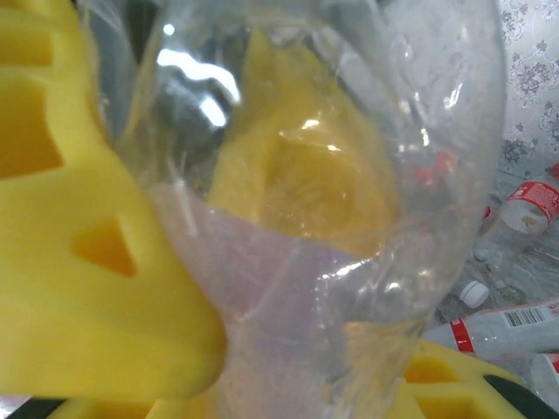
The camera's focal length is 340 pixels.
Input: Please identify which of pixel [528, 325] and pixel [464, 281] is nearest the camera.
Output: Pixel [528, 325] is closer to the camera.
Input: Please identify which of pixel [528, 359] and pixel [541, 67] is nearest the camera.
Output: Pixel [528, 359] is closer to the camera.
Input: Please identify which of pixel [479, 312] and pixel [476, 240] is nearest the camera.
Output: Pixel [479, 312] is closer to the camera.
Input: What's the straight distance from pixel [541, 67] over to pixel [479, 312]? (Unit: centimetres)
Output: Around 36.2 centimetres.
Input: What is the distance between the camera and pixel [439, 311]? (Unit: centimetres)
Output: That's 45.3 centimetres.
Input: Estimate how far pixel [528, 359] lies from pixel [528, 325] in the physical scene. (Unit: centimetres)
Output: roughly 3.7 centimetres
